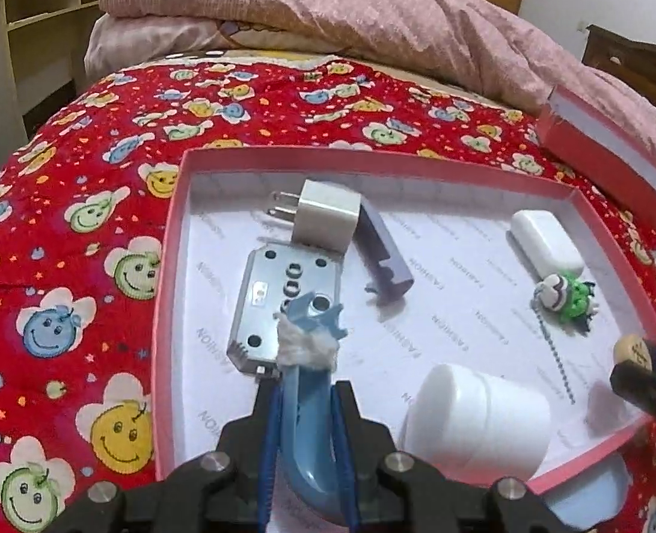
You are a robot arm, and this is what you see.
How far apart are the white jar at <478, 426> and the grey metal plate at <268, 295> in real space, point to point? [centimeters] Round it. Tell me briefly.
They're about 10 cm apart.
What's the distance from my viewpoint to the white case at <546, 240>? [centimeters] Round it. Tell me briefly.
The depth is 20 cm.
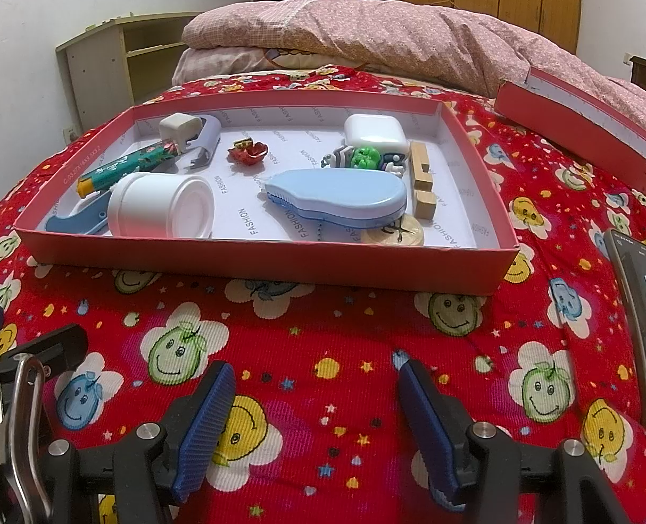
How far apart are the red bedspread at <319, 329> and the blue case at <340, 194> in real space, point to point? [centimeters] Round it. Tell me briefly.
They're about 6 cm apart.
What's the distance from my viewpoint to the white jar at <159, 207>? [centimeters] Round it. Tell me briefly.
The depth is 13 cm.
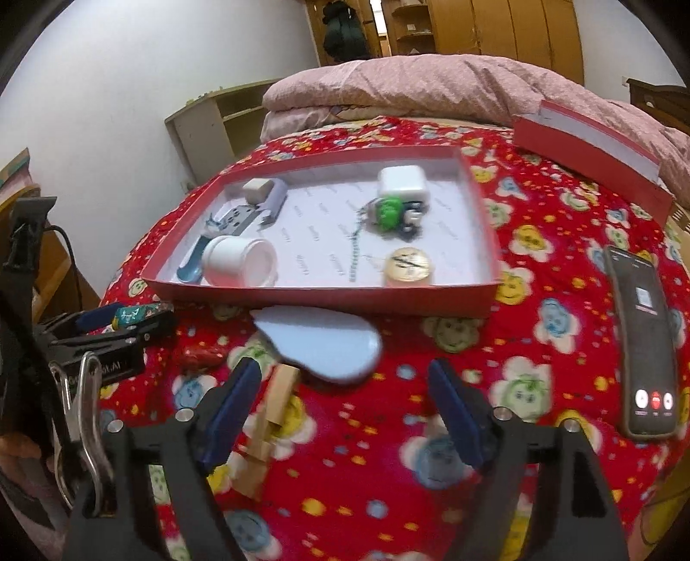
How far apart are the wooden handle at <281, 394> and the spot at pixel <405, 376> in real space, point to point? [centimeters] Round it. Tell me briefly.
They're about 7 cm apart.
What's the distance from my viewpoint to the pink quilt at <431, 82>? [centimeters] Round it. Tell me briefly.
The depth is 53 cm.
